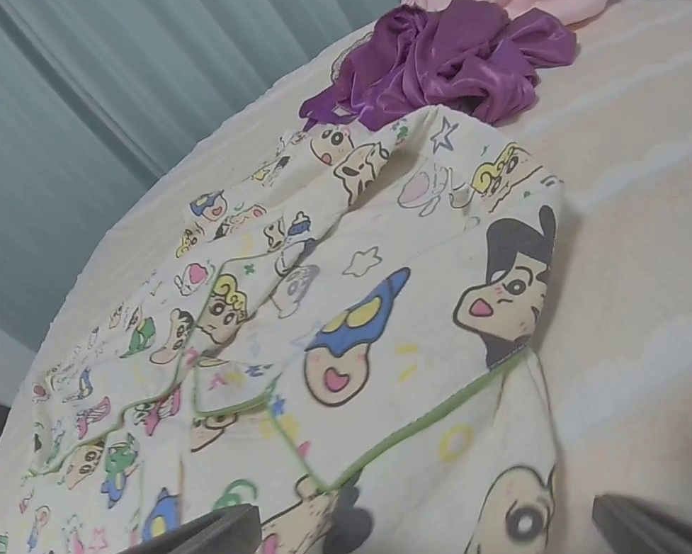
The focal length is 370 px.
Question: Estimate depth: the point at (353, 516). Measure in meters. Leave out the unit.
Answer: 0.093

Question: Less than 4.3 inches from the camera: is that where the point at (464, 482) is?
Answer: yes

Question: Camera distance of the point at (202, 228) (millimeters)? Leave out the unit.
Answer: 379

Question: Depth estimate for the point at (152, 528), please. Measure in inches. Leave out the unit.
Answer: 5.9

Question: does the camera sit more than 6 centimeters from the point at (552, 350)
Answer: yes

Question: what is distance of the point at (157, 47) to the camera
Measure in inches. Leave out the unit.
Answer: 50.6

